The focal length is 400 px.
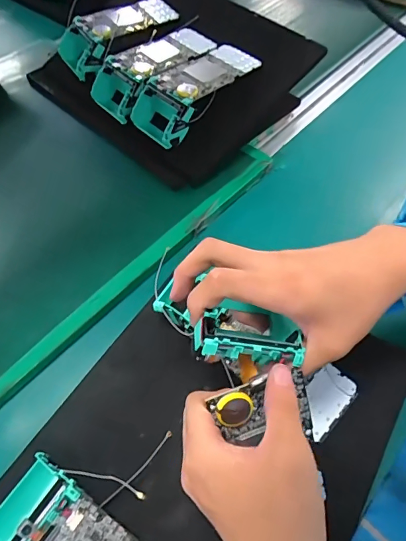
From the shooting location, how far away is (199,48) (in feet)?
1.779

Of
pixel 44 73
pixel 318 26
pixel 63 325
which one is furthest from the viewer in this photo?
pixel 318 26

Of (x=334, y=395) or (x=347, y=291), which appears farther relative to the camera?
(x=334, y=395)

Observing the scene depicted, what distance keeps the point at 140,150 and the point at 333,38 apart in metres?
0.822

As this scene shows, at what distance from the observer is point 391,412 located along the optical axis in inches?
14.13

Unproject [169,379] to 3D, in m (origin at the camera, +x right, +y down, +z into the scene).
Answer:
(-0.031, 0.099, 0.364)

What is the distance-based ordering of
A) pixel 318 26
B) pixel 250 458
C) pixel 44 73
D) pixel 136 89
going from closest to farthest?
pixel 250 458 → pixel 136 89 → pixel 44 73 → pixel 318 26

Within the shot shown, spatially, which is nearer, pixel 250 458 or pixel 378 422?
pixel 250 458

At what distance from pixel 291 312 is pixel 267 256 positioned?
4.0 centimetres

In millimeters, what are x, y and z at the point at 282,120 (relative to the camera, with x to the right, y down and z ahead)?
(117, -221, 588)

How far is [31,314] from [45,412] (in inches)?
3.86

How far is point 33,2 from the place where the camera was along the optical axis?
0.813 metres

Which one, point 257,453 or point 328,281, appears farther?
point 328,281

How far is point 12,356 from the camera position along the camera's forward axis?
37.8cm

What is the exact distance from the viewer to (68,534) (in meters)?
0.267

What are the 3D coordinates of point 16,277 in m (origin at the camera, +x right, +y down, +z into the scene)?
(-0.209, 0.008, 0.445)

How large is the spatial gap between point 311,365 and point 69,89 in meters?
0.526

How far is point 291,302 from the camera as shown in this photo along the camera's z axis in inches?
9.57

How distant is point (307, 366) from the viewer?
0.266 metres

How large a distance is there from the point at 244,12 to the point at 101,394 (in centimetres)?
54.3

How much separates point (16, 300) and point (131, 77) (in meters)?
0.298

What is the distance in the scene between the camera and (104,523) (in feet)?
0.901

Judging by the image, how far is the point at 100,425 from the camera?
340 mm
